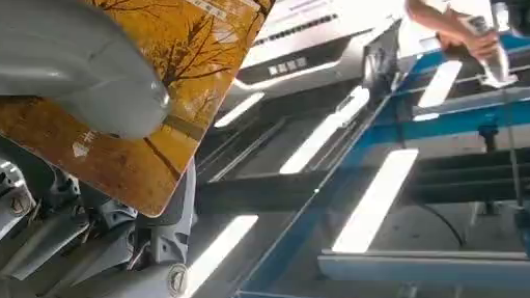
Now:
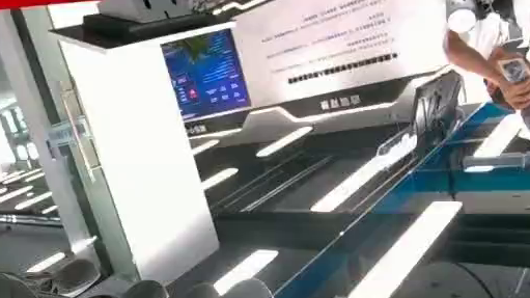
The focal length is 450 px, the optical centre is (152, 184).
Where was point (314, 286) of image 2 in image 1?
[297, 242]
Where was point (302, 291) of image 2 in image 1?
[287, 249]
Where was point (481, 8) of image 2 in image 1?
out of view
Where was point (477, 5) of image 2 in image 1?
out of view
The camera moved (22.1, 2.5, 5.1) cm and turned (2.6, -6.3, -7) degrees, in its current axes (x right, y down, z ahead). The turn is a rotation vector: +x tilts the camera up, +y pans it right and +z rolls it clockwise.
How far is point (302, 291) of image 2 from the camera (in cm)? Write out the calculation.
In image 1: (287, 249)
Lens distortion: small
Corrected for the turn = (287, 249) rotated by (-2.6, 6.3, 7) degrees = (334, 293)
Parallax in x = 334 - 302 = 32 px
Pixels from centre = 334 - 152 = 182 px
Depth = (focal length · move right - pixels from centre · move ahead) / parallax = (450 · 22.1 - 182 · 5.1) / 32 = (9945 - 928.2) / 32 = 9016.8 / 32 = 281.8 cm
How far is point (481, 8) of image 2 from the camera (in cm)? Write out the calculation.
In image 1: out of view, so can't triangulate
Estimated depth ≈ 152.8 cm
